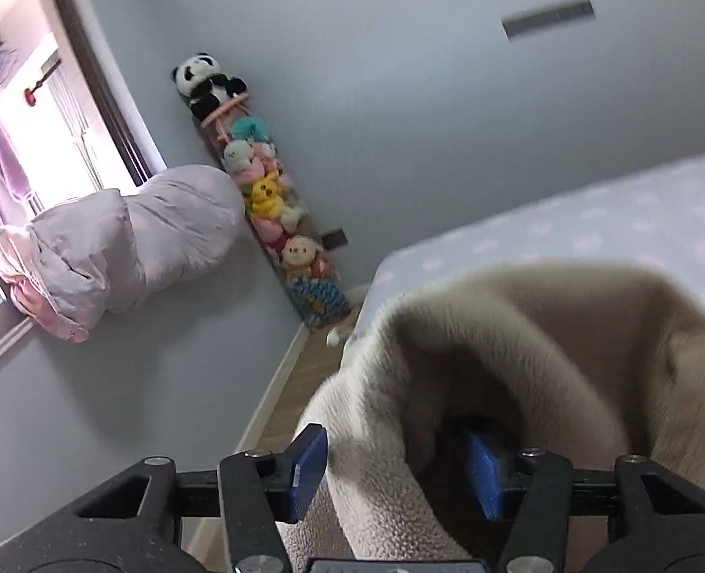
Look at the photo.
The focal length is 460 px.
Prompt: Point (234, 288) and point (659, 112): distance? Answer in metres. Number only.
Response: 1.902

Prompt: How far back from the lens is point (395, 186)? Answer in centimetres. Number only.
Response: 195.1

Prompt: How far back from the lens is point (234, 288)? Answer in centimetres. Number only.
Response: 175.8

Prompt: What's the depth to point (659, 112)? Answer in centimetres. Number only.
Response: 155.8

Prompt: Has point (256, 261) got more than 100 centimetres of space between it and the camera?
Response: Yes

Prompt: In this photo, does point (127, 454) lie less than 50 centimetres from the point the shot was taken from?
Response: No

